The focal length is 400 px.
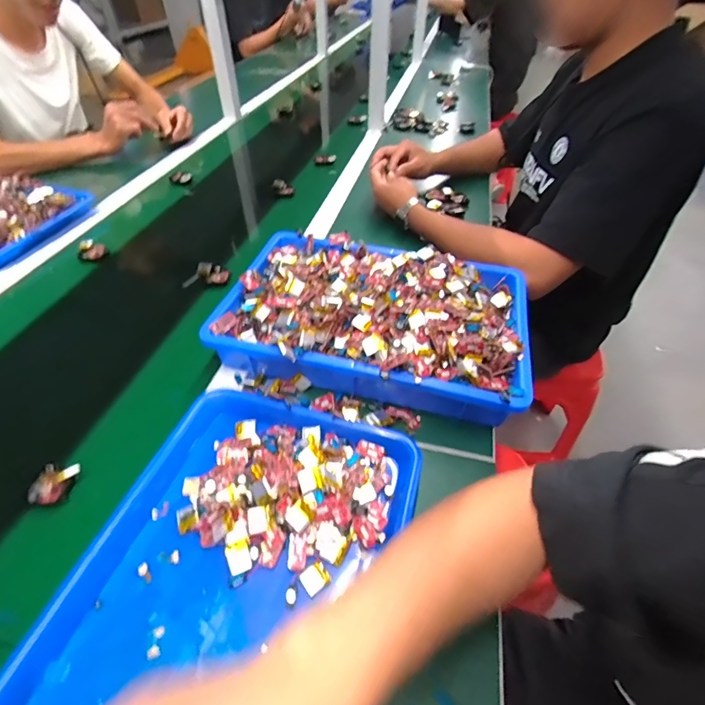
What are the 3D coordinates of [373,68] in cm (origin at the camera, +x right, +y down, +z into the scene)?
(5.3, -72.6, 103.1)

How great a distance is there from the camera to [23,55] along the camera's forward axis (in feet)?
2.974

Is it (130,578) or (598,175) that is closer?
(130,578)

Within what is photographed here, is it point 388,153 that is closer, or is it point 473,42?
point 388,153

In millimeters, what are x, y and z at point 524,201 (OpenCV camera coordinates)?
(321, -282, 750)

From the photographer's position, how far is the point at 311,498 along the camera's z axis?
36.3 cm

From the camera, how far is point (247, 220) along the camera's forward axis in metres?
1.342

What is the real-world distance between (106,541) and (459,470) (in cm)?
36.9

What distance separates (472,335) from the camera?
0.447 metres

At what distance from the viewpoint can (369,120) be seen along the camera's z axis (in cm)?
111.4

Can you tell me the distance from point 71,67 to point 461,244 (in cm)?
110.6

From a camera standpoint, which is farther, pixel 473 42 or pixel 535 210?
pixel 473 42

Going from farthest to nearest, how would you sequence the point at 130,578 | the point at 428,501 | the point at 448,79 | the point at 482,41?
1. the point at 482,41
2. the point at 448,79
3. the point at 428,501
4. the point at 130,578

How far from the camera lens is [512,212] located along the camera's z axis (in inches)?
32.01

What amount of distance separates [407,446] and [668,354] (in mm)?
1777

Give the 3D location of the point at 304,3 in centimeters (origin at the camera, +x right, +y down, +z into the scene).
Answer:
(-22.1, -161.4, 186.4)

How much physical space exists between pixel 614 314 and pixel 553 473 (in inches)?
25.05

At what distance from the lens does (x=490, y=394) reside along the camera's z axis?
40.8 centimetres

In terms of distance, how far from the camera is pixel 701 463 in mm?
246

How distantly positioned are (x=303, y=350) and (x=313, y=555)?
201mm

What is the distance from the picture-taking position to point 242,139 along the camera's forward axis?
119.8 cm

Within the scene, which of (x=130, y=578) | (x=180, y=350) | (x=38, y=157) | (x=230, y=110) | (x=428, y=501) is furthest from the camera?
(x=230, y=110)

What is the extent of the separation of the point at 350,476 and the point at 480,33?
221.5 cm
